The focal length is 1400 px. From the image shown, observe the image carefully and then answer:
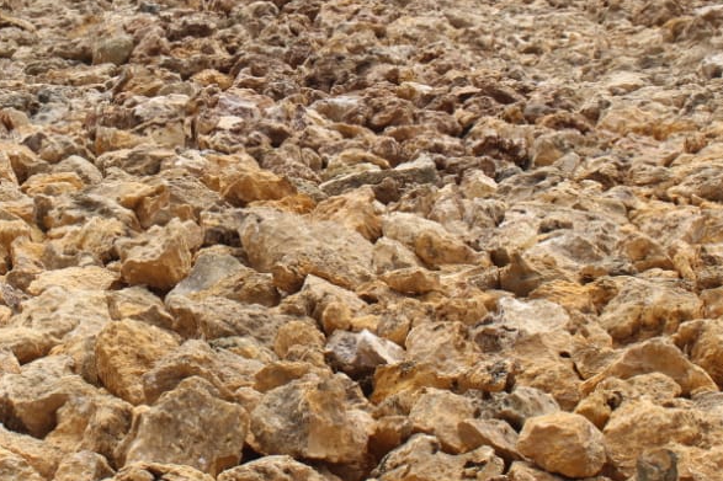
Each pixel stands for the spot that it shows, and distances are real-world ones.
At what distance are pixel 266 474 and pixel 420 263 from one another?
1180 millimetres

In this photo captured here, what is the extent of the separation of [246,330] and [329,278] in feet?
1.04

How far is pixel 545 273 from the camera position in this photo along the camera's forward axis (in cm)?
313

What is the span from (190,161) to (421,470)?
5.66 ft

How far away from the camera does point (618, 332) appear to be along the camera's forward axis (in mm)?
2926

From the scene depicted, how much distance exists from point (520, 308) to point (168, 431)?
951mm

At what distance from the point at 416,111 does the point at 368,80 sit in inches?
17.5

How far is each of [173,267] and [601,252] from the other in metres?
1.00

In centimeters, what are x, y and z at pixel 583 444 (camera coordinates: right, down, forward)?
(34, 32, 229)

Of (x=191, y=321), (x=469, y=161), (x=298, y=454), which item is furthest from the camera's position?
(x=469, y=161)

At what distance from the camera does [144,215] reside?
11.2ft

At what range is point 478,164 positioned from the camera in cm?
405

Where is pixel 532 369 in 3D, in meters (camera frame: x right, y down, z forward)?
(0.31, 0.23, 2.64)

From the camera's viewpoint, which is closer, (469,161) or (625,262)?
(625,262)

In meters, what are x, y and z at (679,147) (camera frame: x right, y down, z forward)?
(0.95, -0.28, 4.32)

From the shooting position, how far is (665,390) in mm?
2573

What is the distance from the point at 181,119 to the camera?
4.17m

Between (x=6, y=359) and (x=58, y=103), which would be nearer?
(x=6, y=359)

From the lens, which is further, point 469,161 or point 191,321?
point 469,161

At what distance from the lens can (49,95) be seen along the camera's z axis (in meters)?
4.57

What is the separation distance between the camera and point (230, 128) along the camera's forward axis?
4.13 meters

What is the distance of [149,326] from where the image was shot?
266 centimetres

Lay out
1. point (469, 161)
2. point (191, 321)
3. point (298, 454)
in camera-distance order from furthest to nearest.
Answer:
point (469, 161) > point (191, 321) > point (298, 454)
